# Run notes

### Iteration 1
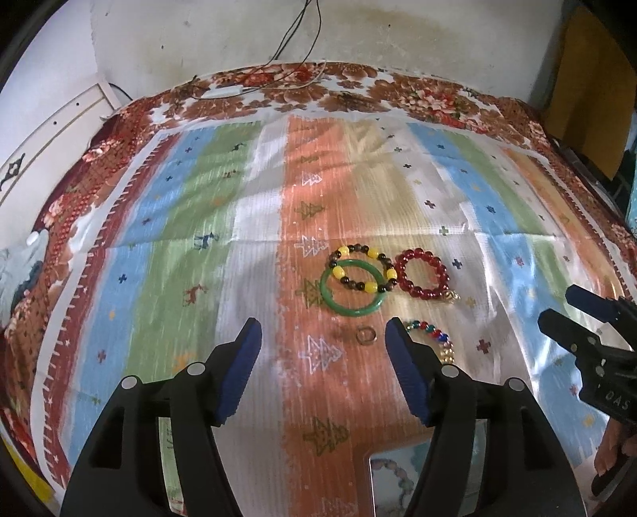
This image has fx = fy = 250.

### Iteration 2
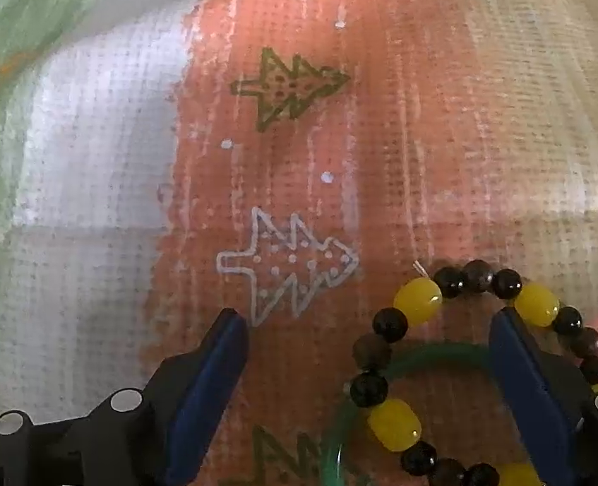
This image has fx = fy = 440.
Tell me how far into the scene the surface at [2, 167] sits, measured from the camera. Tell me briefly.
Looks like 14.5 cm.
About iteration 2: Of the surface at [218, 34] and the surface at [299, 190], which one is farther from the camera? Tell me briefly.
I'd go with the surface at [218, 34].
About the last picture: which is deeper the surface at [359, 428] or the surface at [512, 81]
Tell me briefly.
The farther one is the surface at [512, 81].
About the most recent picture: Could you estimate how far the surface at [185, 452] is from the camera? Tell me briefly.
7.4 cm.
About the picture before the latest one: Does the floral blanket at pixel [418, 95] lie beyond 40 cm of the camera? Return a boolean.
true
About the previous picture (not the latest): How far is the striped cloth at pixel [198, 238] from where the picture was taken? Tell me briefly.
30.3 cm.
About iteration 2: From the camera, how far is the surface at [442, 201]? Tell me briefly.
The camera is 13.1 cm from the surface at [442, 201].
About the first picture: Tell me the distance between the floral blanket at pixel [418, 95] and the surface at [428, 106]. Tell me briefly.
Straight line: 6.9 cm.
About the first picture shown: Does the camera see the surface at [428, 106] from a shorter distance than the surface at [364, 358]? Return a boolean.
false
